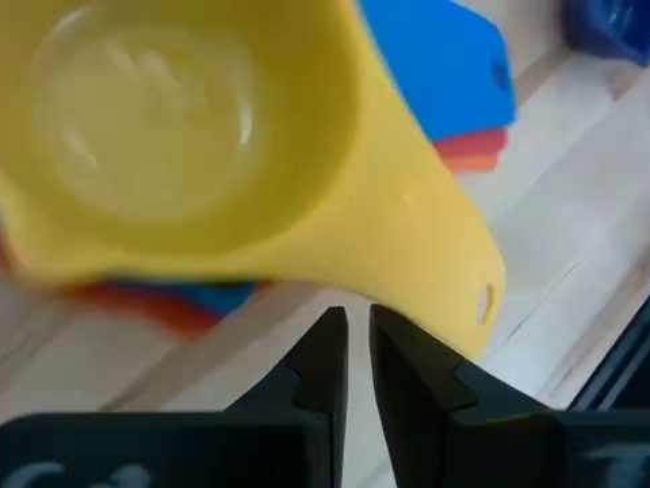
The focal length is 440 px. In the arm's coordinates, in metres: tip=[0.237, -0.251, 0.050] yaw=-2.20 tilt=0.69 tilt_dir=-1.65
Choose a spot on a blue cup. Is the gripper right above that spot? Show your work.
Blue cup: pixel (448, 61)
Going straight down, the gripper lands at: (267, 303)
Offset right in the image ≈ 0.065 m
Offset up in the image ≈ 0.088 m
Image right, in the arm's axes = (cos(yaw), sin(yaw)) = (cos(-2.20), sin(-2.20)) = (-0.589, -0.808)
Image up, in the arm's axes = (-sin(yaw), cos(yaw)) = (0.808, -0.589)
Move = offset right × image right + offset up × image up = 0.065 × (-0.589, -0.808) + 0.088 × (0.808, -0.589) = (0.033, -0.104) m
New position = tip + move = (0.237, -0.251) + (0.033, -0.104) = (0.270, -0.355) m
Length of the move = √(0.033² + (-0.104)²) = 0.109 m
Lined up (within 0.02 m)? 0.109 ≥ 0.02, so no
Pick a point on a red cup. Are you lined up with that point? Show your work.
Red cup: pixel (475, 147)
Going straight down, the gripper lands at: (267, 303)
Offset right in the image ≈ 0.089 m
Offset up in the image ≈ 0.060 m
Image right, in the arm's axes = (cos(yaw), sin(yaw)) = (cos(-2.20), sin(-2.20)) = (-0.589, -0.808)
Image up, in the arm's axes = (-sin(yaw), cos(yaw)) = (0.808, -0.589)
Move = offset right × image right + offset up × image up = 0.089 × (-0.589, -0.808) + 0.060 × (0.808, -0.589) = (-0.004, -0.107) m
New position = tip + move = (0.237, -0.251) + (-0.004, -0.107) = (0.233, -0.358) m
Length of the move = √((-0.004)² + (-0.107)²) = 0.107 m
Lined up (within 0.02 m)? 0.107 ≥ 0.02, so no
